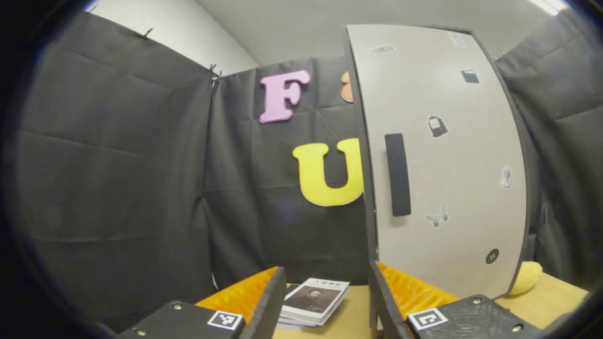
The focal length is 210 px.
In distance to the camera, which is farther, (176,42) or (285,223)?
(176,42)

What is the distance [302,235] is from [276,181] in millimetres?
248

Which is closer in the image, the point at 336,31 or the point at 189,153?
the point at 189,153

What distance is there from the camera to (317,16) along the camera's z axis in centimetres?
170.4

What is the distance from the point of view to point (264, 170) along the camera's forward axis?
2.716ft

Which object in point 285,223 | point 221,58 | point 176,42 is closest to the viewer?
point 285,223

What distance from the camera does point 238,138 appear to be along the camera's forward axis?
3.016 ft

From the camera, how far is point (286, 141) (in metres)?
0.813

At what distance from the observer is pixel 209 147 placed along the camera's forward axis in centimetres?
95.9

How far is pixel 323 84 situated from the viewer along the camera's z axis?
78.2 cm

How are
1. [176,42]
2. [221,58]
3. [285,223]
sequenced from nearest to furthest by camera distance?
[285,223], [176,42], [221,58]

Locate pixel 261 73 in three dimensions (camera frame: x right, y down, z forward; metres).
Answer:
(-0.206, -0.529, 0.914)

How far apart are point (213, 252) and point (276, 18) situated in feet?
8.247

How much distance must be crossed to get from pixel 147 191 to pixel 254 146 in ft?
1.724

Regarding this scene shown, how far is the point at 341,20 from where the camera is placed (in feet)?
5.705

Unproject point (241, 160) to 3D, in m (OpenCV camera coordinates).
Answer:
(-0.264, -0.041, 0.893)

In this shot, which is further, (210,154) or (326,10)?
(326,10)

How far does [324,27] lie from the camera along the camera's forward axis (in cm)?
188.5

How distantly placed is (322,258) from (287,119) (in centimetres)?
63.3

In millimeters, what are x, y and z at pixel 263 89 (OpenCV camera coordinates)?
(-185, -420, 906)

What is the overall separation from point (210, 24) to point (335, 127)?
7.425 ft

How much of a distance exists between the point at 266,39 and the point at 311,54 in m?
0.669

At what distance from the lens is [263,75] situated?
0.906 m
